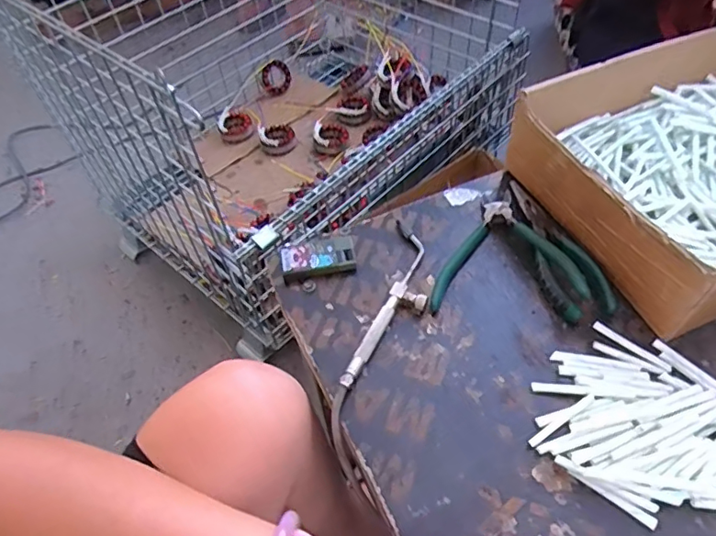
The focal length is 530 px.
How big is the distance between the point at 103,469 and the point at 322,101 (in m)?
1.229

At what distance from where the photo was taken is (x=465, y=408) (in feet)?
1.327

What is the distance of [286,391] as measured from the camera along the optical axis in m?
0.387

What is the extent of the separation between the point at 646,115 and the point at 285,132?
88.8 centimetres

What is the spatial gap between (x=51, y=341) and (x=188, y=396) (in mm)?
951

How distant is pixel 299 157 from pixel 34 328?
708 millimetres

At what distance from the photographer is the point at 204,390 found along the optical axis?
0.374 m

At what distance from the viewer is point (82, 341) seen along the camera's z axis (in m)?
1.146

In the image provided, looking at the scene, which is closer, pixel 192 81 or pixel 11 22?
pixel 11 22

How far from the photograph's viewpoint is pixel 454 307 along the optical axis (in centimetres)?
45.7

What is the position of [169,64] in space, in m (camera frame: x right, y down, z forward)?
(-0.450, -0.485, 1.272)

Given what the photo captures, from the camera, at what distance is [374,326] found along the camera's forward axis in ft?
1.438

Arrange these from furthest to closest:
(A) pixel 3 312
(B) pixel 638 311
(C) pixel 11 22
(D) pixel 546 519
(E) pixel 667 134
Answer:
(A) pixel 3 312, (C) pixel 11 22, (E) pixel 667 134, (B) pixel 638 311, (D) pixel 546 519

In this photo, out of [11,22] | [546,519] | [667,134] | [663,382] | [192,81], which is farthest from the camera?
[192,81]

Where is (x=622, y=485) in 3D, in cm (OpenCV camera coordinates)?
(17.8, 14.6, 35.8)

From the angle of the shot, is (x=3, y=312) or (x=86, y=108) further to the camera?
(x=3, y=312)

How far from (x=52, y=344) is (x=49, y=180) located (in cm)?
55.9

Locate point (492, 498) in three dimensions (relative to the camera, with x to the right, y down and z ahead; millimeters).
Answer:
(91, 157, 362)

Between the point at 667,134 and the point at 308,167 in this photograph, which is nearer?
the point at 667,134

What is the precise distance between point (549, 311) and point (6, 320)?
4.050 feet

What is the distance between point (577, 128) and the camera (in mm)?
534

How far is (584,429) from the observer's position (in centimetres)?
38.2

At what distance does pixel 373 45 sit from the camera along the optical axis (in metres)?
1.382
